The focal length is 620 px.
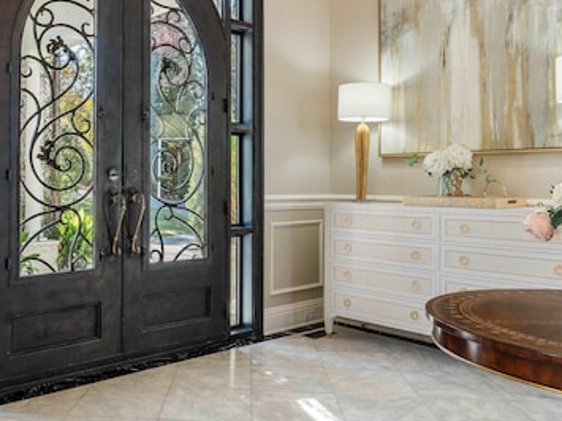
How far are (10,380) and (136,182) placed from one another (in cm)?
125

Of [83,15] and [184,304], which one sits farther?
[184,304]

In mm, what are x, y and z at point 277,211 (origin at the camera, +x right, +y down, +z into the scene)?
(-31, 4, 4436)

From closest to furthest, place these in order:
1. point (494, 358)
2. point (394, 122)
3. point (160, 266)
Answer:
point (494, 358)
point (160, 266)
point (394, 122)

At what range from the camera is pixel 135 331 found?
3586 mm

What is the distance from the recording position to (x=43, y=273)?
317 centimetres

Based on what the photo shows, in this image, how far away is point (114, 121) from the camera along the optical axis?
11.1ft

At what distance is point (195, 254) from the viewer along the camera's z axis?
392cm

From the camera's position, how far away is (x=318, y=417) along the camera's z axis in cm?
294

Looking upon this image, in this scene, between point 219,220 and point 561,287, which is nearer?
point 561,287

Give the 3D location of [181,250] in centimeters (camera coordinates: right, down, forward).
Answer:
(-62, 25, 382)

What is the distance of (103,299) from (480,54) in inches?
107

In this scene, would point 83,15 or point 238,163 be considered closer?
point 83,15

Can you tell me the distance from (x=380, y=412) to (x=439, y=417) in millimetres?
257

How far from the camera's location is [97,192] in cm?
335

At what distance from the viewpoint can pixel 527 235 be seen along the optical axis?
134 inches

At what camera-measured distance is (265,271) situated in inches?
172

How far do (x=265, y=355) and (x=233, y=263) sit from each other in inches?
26.8

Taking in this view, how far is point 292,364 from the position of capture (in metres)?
3.72

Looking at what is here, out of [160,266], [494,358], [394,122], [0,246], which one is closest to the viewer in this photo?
[494,358]

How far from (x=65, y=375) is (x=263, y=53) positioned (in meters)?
2.44

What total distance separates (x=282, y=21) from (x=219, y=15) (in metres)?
0.59

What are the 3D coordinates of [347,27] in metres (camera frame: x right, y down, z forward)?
(0.48, -1.35, 4.66)
